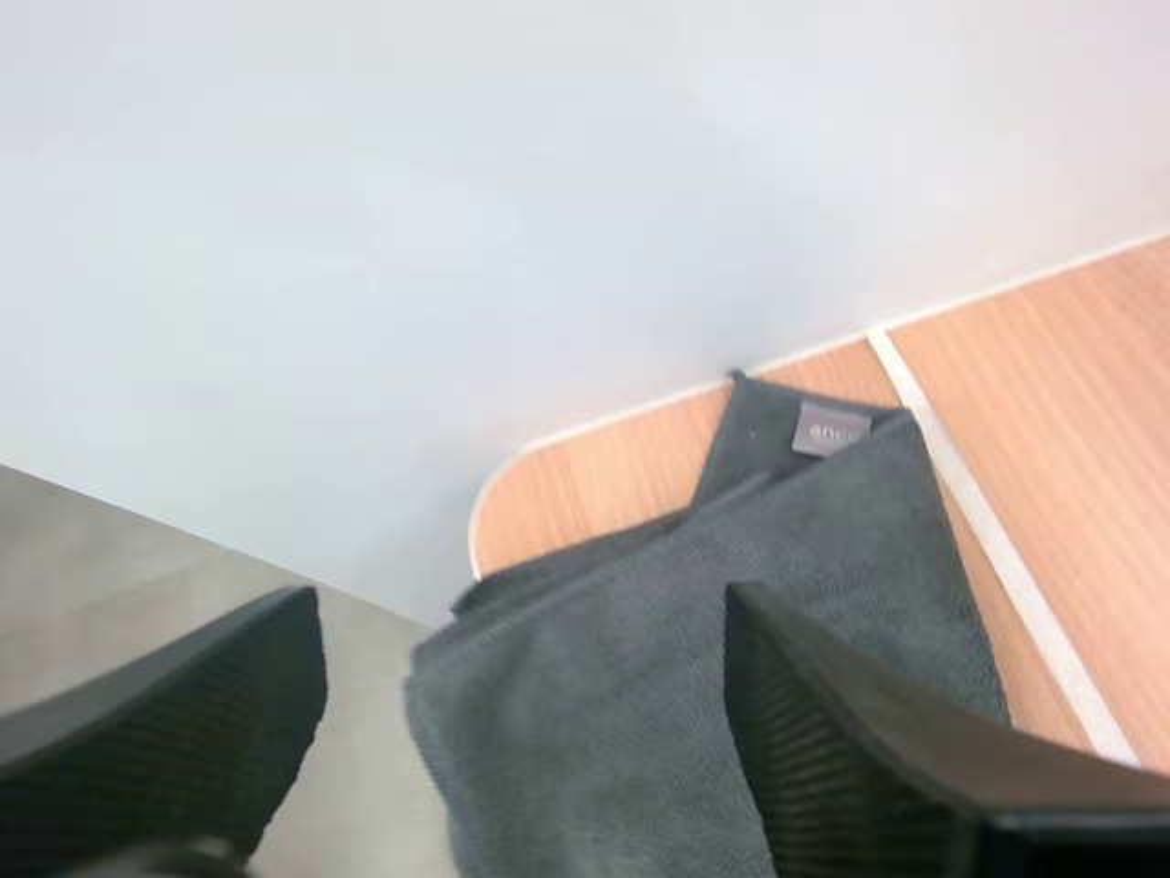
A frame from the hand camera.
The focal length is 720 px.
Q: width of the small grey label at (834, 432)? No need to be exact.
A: 3 cm
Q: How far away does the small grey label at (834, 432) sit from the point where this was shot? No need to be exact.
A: 36 cm
